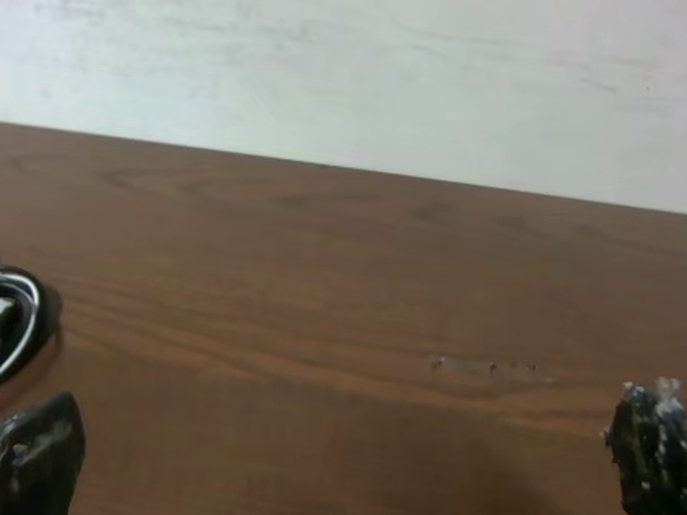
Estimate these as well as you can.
1. State the lateral offset of the coil near (15, 341) with respect to the gripper tips.
Left 19.5 cm
2. fingertips to the coil near (15, 341), forward component along the gripper's pointing direction only?
Approximately 19.1 cm
